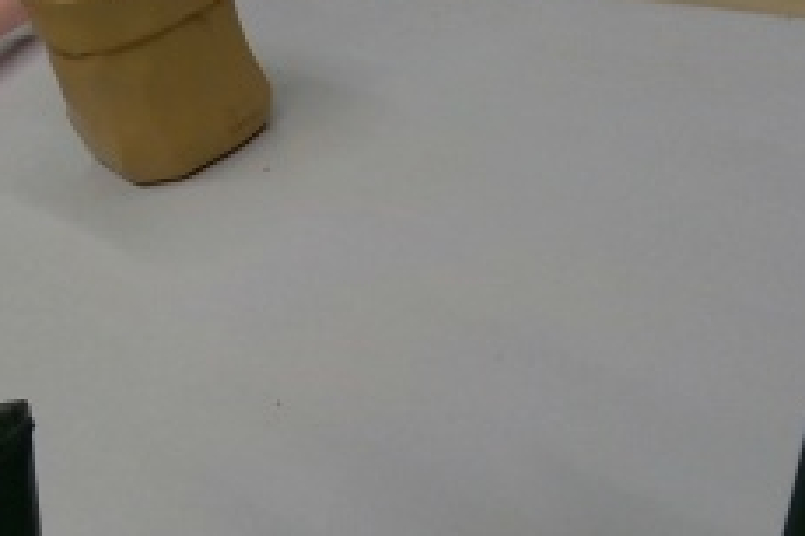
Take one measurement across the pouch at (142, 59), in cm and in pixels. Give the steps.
Actual span ≈ 7.3 cm
Endpoints: (64, 91), (239, 21)
Span in the image = √((239 − 64)² + (91 − 21)²) = 188 px
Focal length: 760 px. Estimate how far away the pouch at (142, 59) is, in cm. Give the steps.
Depth = focal length × actual span / span in the image = 760 × 7.3 / 188 = 29.5 cm
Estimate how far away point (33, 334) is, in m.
0.263
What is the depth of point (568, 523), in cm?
17.9
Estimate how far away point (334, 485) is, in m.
0.198
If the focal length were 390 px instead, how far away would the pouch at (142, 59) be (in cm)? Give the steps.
Depth = focal length × actual span / span in the image = 390 × 7.3 / 188 = 15.1 cm
